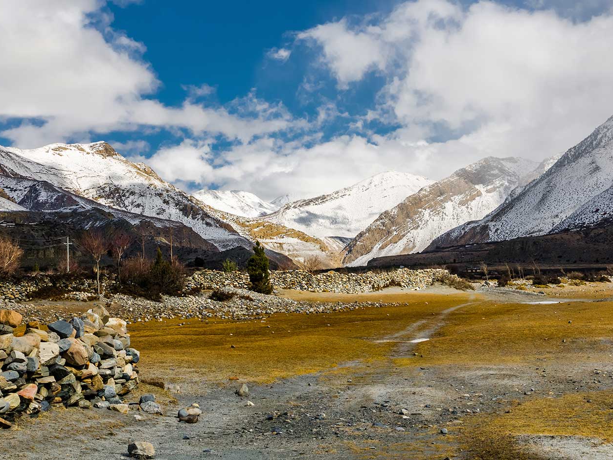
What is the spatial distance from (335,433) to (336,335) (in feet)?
52.2

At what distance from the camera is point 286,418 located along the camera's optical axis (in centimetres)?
1034

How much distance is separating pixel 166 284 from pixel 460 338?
2880 cm

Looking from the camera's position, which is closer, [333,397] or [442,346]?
[333,397]

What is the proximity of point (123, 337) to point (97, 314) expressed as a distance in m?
1.17

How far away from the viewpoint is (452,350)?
710 inches

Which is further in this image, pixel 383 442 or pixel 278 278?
pixel 278 278

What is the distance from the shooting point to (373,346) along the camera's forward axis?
2066 centimetres

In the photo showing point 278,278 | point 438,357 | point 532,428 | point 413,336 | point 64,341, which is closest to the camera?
point 532,428

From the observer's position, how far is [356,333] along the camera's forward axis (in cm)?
2539

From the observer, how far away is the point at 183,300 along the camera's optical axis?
138ft

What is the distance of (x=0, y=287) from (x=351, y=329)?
27.1 metres

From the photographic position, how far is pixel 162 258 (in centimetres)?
4721

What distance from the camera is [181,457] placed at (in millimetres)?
7912

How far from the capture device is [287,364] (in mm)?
16927

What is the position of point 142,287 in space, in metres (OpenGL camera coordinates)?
(-12.86, -4.53, -43.30)

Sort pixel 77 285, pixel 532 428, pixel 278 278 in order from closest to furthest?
pixel 532 428, pixel 77 285, pixel 278 278

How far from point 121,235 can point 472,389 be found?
60.7 m

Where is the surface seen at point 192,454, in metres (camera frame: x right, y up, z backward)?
(-1.68, -3.37, -8.10)

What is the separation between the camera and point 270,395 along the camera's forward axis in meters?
12.7

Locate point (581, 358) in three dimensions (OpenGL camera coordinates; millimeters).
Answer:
(7856, -3683, -14260)

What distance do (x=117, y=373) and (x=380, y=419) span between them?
5.59m

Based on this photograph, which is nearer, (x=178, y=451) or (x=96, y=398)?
(x=178, y=451)
